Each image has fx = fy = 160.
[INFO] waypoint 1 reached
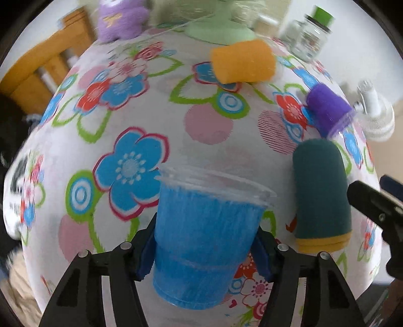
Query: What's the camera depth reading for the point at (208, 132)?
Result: About 161 mm
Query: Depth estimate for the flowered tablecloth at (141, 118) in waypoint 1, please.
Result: About 160 mm
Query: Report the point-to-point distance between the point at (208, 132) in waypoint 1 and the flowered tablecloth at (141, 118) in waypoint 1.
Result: About 80 mm
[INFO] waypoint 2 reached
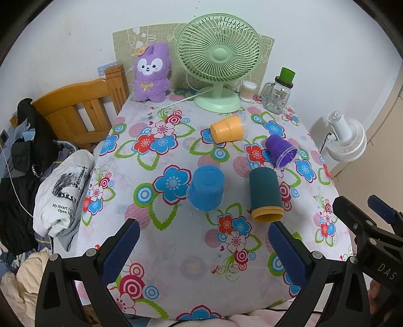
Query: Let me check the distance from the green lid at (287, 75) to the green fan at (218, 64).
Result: About 274 mm
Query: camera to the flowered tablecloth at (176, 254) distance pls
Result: About 256 mm
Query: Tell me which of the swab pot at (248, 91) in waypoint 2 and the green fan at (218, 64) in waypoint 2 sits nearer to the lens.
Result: The green fan
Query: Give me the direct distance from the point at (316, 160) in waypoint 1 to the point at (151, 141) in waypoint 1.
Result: About 164 mm
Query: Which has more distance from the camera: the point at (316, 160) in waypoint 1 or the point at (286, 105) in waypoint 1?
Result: The point at (286, 105) in waypoint 1
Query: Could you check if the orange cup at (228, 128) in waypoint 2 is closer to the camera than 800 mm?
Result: Yep
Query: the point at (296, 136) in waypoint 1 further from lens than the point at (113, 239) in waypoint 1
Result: Yep
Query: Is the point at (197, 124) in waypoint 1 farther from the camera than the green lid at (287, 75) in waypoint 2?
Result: Nope
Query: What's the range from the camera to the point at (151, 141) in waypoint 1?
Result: About 152 mm
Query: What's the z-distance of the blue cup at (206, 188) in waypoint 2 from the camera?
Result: About 247 mm
